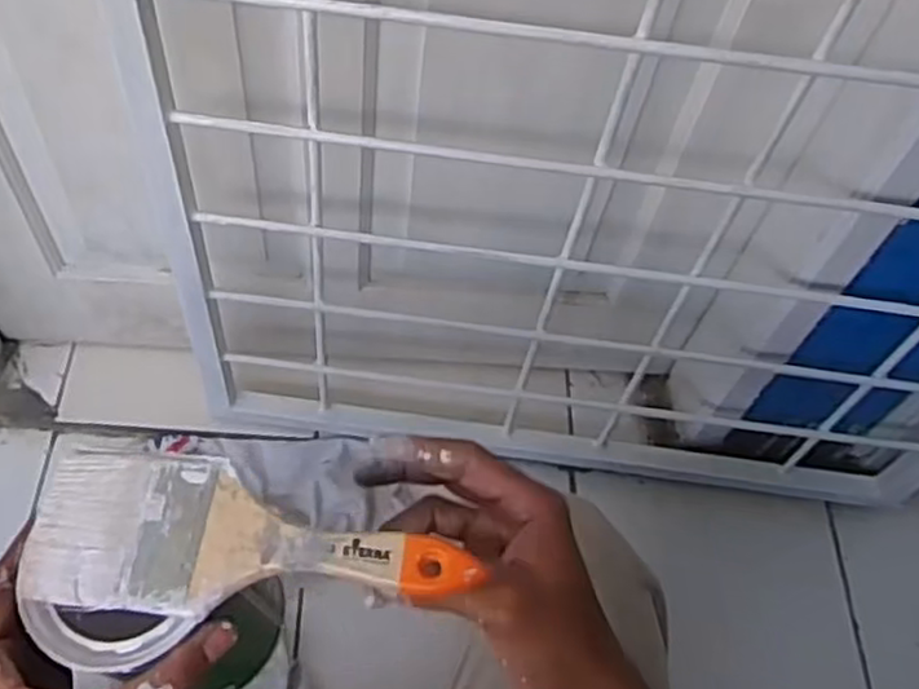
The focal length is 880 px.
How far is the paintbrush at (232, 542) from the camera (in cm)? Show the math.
Opposite edges: (33, 520), (486, 570)
Physical size across the line of sight: about 20.9 cm
Apparent size = sqrt((486 - 33)^2 + (570 - 520)^2) = 456 px
Distance = focal length * physical size / apparent size = 880 * 20.9 / 456 = 40.3 cm
